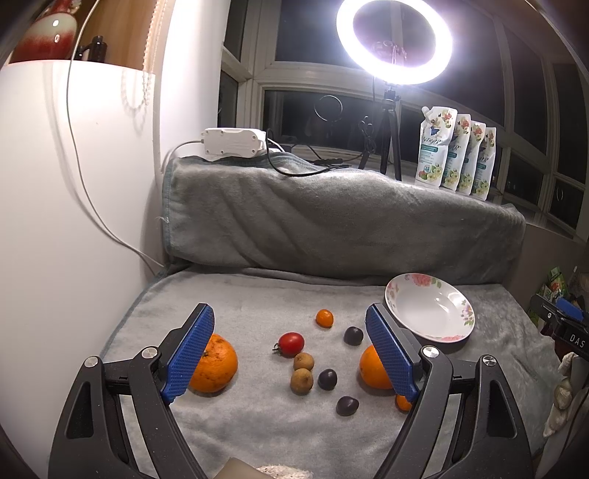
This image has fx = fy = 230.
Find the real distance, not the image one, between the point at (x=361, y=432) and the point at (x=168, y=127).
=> That's roughly 56.7 centimetres.
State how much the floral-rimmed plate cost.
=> Can't tell from the photo.
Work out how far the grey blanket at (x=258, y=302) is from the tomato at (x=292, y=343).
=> Around 11.1 centimetres, point to point.
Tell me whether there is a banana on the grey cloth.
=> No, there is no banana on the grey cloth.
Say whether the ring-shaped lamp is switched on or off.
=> The ring-shaped lamp is switched on.
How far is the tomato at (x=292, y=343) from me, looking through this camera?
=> It's 26.8 centimetres away.
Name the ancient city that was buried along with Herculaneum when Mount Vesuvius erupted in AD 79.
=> Pompeii was buried along with Herculaneum in that eruption.
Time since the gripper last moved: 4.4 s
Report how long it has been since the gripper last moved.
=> It has been 4.4 s since the gripper last moved.
